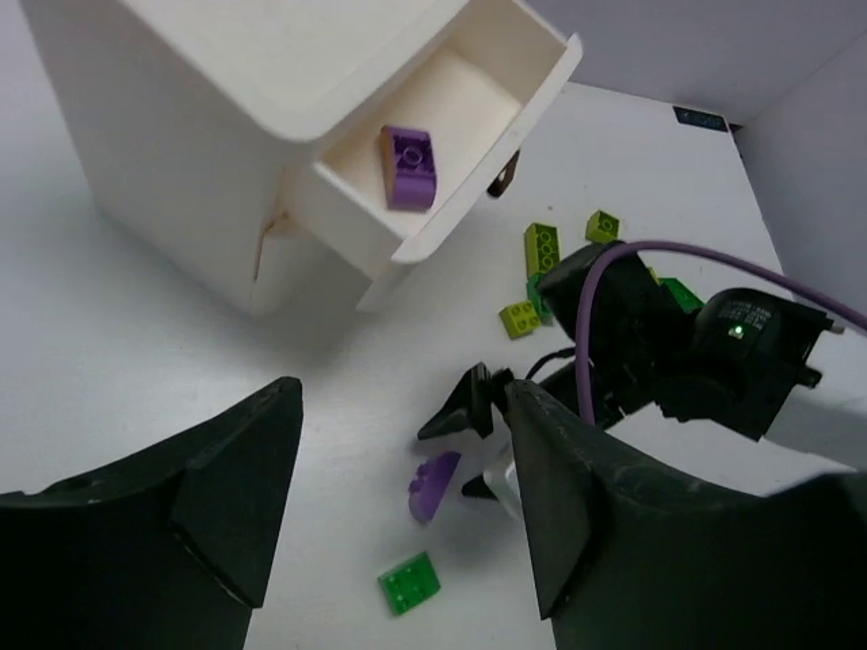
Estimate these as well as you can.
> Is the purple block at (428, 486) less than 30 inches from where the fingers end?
yes
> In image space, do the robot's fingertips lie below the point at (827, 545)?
no
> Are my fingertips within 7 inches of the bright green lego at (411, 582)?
no
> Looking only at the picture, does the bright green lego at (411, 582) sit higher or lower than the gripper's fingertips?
lower
